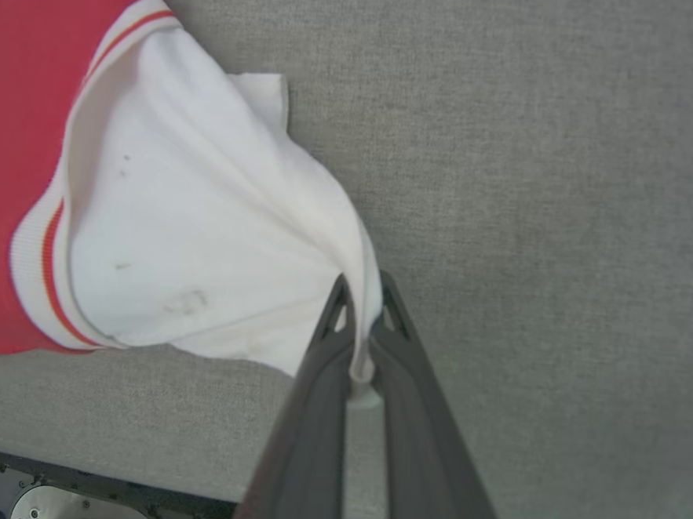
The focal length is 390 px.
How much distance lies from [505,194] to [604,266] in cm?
4.4

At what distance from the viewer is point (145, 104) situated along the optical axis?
0.130 m

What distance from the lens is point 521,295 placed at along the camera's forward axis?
13.7 centimetres

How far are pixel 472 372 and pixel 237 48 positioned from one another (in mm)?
156

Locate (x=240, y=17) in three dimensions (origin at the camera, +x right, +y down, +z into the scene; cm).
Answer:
(-4.3, -9.8, 15.4)

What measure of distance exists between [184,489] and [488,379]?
13.0 centimetres

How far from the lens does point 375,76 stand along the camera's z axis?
0.147m

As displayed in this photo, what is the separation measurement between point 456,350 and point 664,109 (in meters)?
0.119

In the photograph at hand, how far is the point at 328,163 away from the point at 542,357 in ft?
0.351

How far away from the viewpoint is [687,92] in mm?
134

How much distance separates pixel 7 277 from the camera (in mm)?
147

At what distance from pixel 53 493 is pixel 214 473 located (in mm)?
79

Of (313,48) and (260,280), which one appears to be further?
(313,48)

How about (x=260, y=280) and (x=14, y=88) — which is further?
(x=14, y=88)

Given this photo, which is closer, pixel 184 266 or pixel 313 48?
pixel 184 266

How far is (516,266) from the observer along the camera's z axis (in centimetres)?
13.8

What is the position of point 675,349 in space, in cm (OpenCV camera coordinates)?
(11.7, 3.2, 12.8)

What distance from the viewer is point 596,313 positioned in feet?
0.436

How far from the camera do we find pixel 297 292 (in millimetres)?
119

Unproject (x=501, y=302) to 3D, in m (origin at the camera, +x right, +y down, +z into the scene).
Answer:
(0.057, 0.016, 0.138)

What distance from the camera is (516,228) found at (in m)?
0.138
